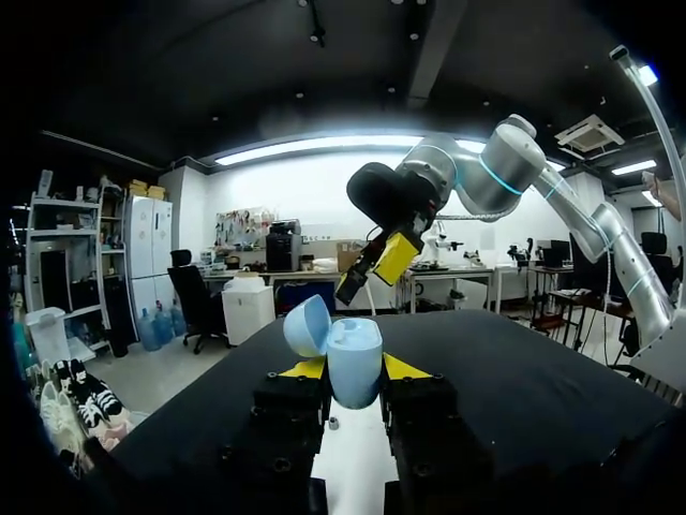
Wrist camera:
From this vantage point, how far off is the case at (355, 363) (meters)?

0.08 meters, roughly.

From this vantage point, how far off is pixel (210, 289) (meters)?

3.15 meters, roughly.

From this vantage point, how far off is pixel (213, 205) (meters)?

3.17 meters, roughly.

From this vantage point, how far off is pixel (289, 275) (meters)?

2.57 meters, roughly.

